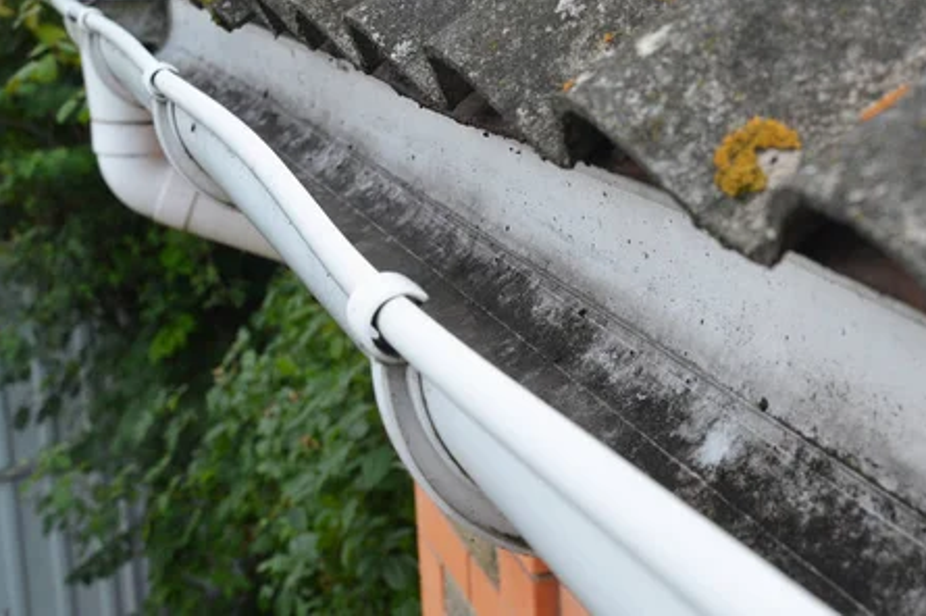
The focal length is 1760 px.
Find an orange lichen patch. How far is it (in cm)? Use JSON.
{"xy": [743, 155], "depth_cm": 81.8}
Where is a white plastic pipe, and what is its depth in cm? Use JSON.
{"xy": [146, 155], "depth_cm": 189.8}
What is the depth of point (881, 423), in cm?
87.0
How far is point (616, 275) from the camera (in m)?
1.014
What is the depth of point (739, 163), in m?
0.817
